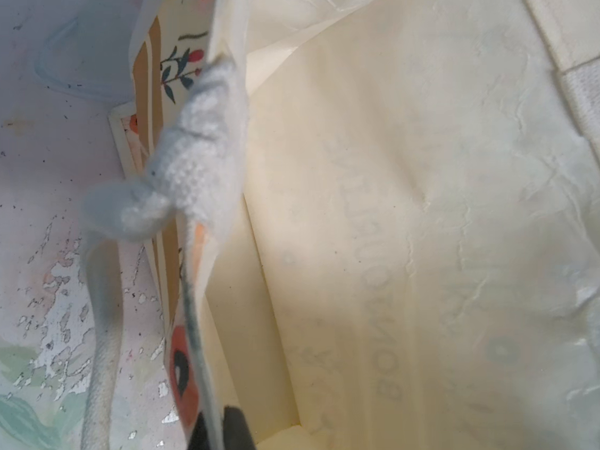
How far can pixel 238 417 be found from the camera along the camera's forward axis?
0.088m

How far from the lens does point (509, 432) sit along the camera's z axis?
245 mm

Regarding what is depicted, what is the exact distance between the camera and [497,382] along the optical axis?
0.818 feet

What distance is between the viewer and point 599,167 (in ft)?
0.683

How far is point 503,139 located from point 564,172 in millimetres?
31

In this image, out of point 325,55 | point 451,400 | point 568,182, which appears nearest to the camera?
point 568,182

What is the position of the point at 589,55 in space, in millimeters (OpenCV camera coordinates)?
(124, -71, 189)

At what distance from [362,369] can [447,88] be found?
19.0cm

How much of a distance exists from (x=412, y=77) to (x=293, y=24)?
76 mm

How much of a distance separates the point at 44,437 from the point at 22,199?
180 mm

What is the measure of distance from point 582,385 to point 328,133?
19.0 centimetres

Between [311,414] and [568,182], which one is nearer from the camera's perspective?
[568,182]

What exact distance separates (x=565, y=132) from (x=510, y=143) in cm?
2.2

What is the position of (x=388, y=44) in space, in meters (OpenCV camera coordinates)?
(0.048, -0.097, 0.217)

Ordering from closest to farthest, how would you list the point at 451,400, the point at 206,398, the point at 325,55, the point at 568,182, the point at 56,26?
the point at 206,398 < the point at 568,182 < the point at 325,55 < the point at 451,400 < the point at 56,26

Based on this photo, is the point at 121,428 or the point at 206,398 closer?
the point at 206,398

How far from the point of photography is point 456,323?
26.3cm

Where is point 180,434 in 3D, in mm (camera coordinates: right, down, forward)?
(-107, 173, 307)

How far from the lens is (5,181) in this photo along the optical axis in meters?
0.251

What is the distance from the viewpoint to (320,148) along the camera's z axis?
0.900 feet

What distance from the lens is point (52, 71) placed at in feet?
0.916

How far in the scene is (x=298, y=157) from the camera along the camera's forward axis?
28.3cm
